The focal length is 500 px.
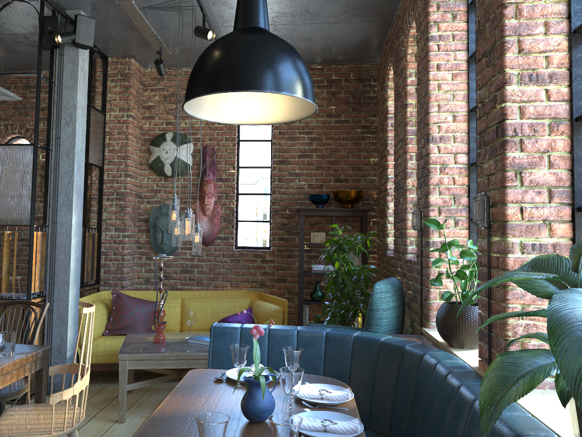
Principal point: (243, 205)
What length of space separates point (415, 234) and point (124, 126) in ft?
10.8

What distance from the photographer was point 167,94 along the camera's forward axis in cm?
583

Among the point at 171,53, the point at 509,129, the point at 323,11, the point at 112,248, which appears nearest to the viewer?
the point at 509,129

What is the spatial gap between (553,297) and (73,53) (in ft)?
13.7

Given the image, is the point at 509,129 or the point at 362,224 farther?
the point at 362,224

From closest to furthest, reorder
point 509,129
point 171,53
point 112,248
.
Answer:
point 509,129, point 171,53, point 112,248

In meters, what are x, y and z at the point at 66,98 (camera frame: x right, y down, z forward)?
(-1.55, -0.93, 4.36)

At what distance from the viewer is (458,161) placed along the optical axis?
314 cm

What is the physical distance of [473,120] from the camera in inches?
123

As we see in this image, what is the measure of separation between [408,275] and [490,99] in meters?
1.87

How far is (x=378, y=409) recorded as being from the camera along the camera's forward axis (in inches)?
104

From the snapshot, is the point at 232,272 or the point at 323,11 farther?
the point at 232,272

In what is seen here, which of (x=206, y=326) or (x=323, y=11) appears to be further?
(x=206, y=326)

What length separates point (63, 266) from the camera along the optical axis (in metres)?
4.27

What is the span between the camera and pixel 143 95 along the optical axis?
586 centimetres

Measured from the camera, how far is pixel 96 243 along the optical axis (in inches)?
211

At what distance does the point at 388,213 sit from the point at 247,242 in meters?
1.68

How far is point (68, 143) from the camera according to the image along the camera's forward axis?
433 cm

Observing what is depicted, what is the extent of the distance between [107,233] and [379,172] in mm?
2977

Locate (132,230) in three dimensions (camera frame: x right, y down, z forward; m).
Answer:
(-1.24, 0.27, 5.56)

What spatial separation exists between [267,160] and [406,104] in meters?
2.12

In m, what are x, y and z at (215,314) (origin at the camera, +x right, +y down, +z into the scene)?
(-0.29, 1.14, 5.26)

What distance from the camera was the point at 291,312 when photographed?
217 inches
